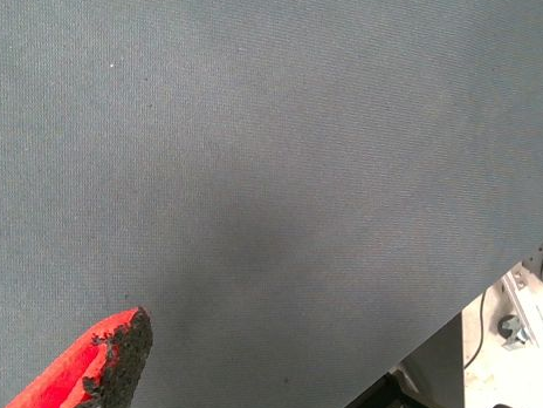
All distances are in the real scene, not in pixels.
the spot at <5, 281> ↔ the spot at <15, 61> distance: 7.0 cm
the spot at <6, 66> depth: 15.1 cm
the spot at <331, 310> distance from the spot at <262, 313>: 2.9 cm
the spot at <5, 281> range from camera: 15.4 cm
